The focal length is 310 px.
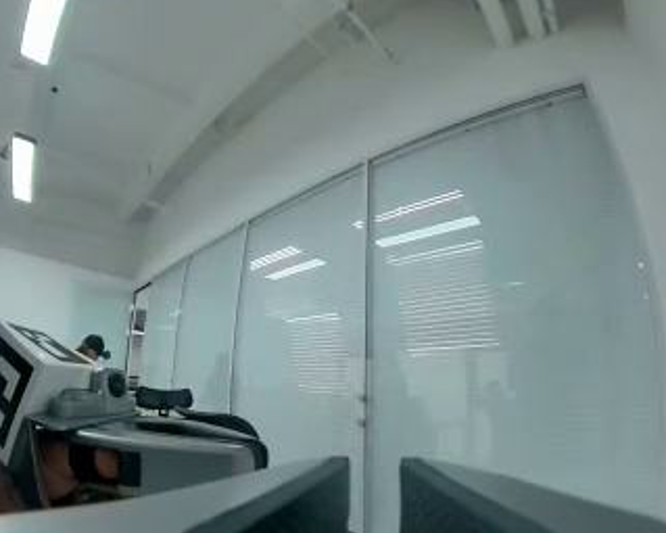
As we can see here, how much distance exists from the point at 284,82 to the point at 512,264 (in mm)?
2599

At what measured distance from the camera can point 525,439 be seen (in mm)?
771

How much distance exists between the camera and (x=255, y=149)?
2.772 meters

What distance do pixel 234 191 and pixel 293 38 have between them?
1.336 meters

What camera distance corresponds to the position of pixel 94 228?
15.451 ft

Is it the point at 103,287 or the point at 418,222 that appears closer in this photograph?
the point at 418,222

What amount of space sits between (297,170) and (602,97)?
1.752 m

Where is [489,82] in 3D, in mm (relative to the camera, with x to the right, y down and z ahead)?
(684, -859, 1248)

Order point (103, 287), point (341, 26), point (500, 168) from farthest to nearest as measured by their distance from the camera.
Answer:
point (103, 287) > point (341, 26) > point (500, 168)

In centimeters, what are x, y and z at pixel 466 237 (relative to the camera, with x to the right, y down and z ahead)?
(50.5, -12.0, 113.7)

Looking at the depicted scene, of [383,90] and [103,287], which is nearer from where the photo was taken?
[383,90]

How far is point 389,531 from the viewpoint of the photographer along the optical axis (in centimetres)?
94.6

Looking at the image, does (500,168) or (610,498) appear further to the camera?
(500,168)

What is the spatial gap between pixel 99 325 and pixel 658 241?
19.998ft

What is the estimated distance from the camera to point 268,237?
84.04 inches

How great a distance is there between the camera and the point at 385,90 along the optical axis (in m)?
1.746

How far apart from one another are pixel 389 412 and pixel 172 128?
11.620 ft

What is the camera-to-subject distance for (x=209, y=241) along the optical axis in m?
2.889

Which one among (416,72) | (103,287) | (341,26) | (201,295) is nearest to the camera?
(416,72)

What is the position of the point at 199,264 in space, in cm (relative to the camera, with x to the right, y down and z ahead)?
(-129.0, -3.7, 298.3)

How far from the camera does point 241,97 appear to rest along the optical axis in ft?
9.377

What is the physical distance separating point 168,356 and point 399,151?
2965 mm

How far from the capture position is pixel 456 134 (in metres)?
1.318
